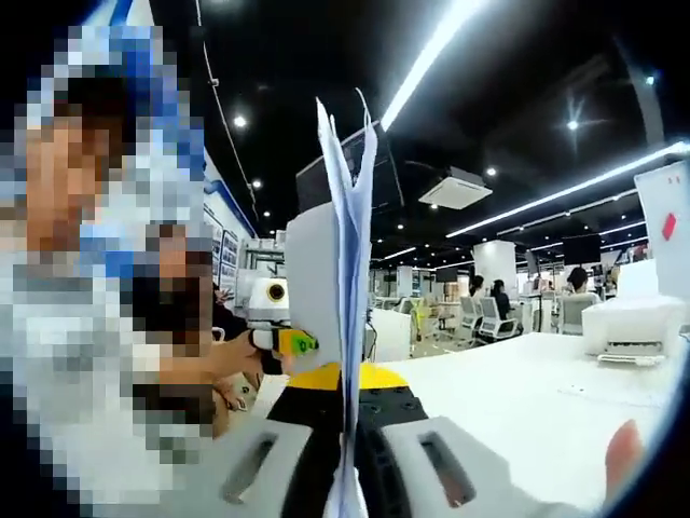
3D distance between the spot at pixel column 226, row 280 and the spot at pixel column 378, row 78 (millimetres) ... 3797
the spot at pixel column 432, row 364 distance from the spot at pixel column 280, row 380 (millimetres) ... 434
Euclidean the spot at pixel column 443, row 389–the spot at pixel column 466, row 268 (millimetres) ... 5465
the spot at pixel column 378, row 78 depth from viewpoint (millimetres) ... 1672
